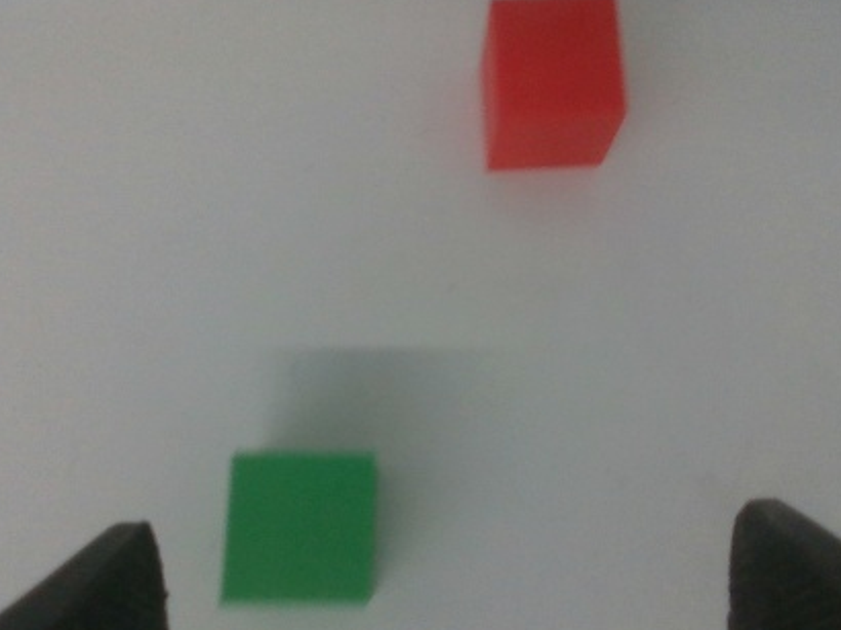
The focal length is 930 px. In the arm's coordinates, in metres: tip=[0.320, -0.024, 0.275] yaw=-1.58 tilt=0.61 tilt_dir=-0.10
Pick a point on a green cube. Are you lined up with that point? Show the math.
Green cube: pixel (300, 526)
Going straight down, the gripper lands at: (408, 576)
Error right in the picture: about -0.037 m
Error up in the picture: about 0.018 m
Picture right, in the arm's axes = (cos(yaw), sin(yaw)) = (cos(-1.58), sin(-1.58)) = (-0.009, -1.000)
Picture up, in the arm's axes = (-sin(yaw), cos(yaw)) = (1.000, -0.009)
Move = error right * picture right + error up * picture up = -0.037 * (-0.009, -1.000) + 0.018 * (1.000, -0.009) = (0.018, 0.037) m
New position = tip + move = (0.320, -0.024) + (0.018, 0.037) = (0.338, 0.013) m
Length of the move = sqrt(0.018^2 + 0.037^2) = 0.041 m
Lined up (within 0.02 m)? 0.041 >= 0.02, so no
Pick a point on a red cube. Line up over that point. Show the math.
Red cube: pixel (552, 60)
Going straight down, the gripper lands at: (408, 576)
Error right in the picture: about 0.057 m
Error up in the picture: about 0.188 m
Picture right, in the arm's axes = (cos(yaw), sin(yaw)) = (cos(-1.58), sin(-1.58)) = (-0.009, -1.000)
Picture up, in the arm's axes = (-sin(yaw), cos(yaw)) = (1.000, -0.009)
Move = error right * picture right + error up * picture up = 0.057 * (-0.009, -1.000) + 0.188 * (1.000, -0.009) = (0.187, -0.059) m
New position = tip + move = (0.320, -0.024) + (0.187, -0.059) = (0.507, -0.083) m
Length of the move = sqrt(0.187^2 + (-0.059)^2) = 0.196 m
Lined up to begin with (within 0.02 m)? 0.196 >= 0.02, so no
